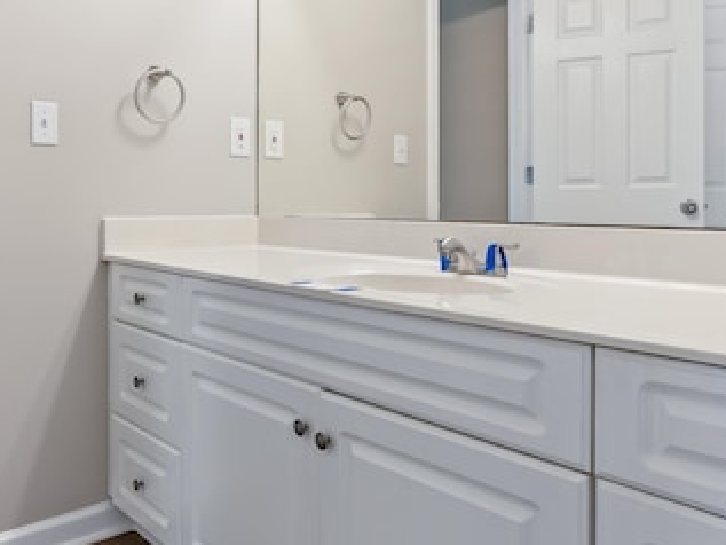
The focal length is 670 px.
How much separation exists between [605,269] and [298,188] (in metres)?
1.00

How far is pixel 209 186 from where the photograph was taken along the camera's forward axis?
6.65 ft

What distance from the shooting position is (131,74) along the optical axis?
71.4 inches

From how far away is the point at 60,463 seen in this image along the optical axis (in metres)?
1.76

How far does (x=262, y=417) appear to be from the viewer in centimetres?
130

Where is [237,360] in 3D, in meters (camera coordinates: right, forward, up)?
(-0.26, 1.36, -0.18)

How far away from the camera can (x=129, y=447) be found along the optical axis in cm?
173

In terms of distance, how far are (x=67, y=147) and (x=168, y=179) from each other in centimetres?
31

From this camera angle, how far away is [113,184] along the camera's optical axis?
180 centimetres

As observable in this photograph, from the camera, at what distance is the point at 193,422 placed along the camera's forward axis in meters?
1.48

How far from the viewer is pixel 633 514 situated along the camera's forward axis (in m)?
0.81

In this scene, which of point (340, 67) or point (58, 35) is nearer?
point (58, 35)

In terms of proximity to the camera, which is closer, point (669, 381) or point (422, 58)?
point (669, 381)

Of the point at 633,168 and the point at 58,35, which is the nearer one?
the point at 633,168

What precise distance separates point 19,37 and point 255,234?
912 millimetres

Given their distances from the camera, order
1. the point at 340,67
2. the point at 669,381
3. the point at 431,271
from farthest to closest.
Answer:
the point at 340,67 → the point at 431,271 → the point at 669,381

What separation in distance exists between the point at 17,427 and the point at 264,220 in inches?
37.3

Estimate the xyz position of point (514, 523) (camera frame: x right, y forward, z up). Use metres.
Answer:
(0.19, 0.92, -0.32)

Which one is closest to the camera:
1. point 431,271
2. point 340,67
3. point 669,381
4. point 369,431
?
point 669,381

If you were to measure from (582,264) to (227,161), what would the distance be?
1.13m

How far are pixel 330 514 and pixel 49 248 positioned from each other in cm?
105

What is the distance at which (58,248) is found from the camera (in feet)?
5.60

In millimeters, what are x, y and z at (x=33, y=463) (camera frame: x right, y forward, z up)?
(-881, 1710, -507)
